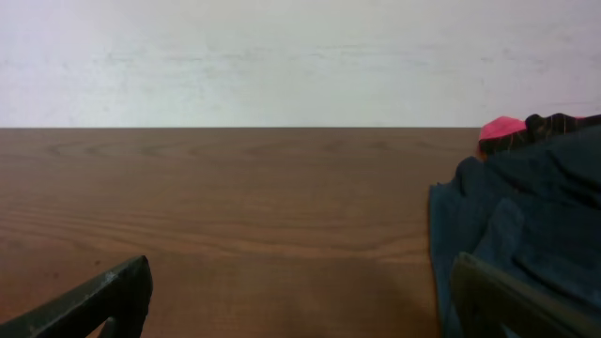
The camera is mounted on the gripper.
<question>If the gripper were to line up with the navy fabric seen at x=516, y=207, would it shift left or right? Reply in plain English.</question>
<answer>From what I can see, right.</answer>
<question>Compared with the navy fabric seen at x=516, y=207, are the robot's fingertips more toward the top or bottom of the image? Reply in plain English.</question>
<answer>The robot's fingertips are nearer the bottom of the image than the navy fabric seen at x=516, y=207.</answer>
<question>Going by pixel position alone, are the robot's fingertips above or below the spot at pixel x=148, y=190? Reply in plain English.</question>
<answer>In the picture, the robot's fingertips are below the spot at pixel x=148, y=190.</answer>
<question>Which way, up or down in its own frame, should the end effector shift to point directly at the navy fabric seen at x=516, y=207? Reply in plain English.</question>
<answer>Move down.</answer>
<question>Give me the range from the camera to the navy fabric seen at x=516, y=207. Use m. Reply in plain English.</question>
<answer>Maybe 0.307 m.</answer>
